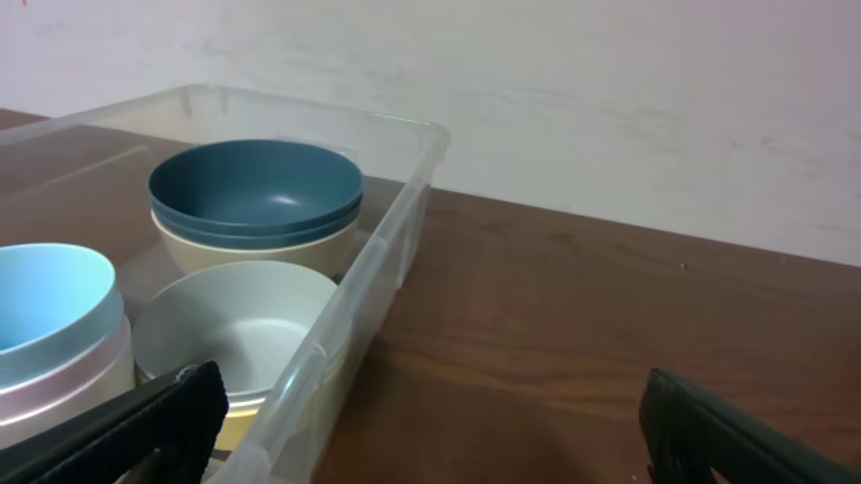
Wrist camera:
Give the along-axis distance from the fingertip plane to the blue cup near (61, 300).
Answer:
10.8 cm
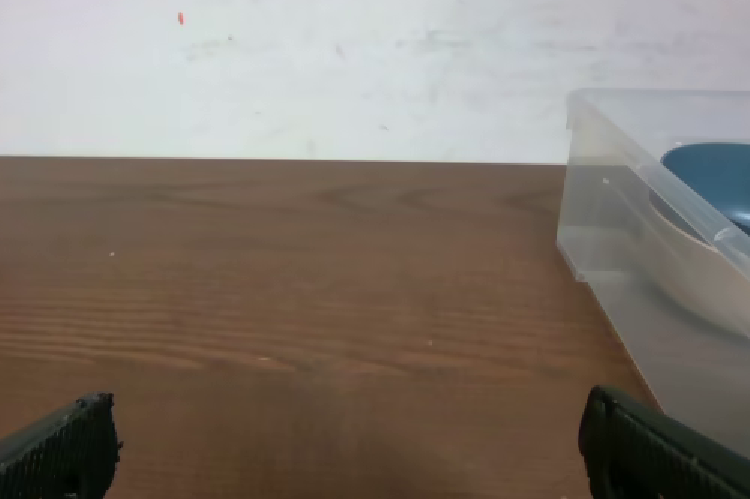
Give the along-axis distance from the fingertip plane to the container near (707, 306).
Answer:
13.4 cm
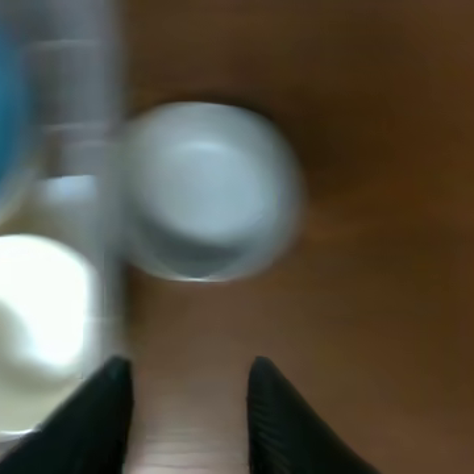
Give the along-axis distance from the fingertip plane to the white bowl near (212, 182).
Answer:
24.3 cm
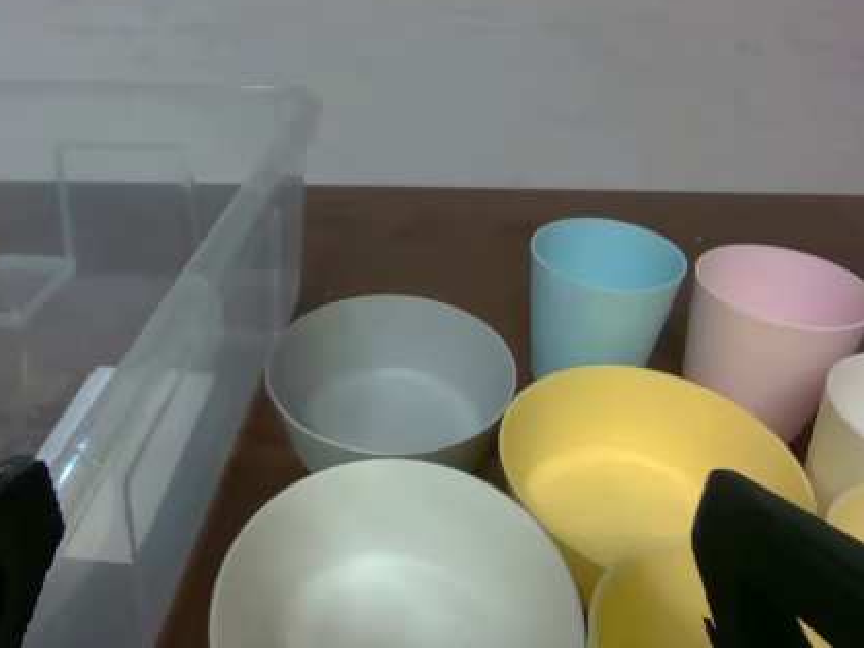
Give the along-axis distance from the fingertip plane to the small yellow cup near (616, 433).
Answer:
19.8 cm
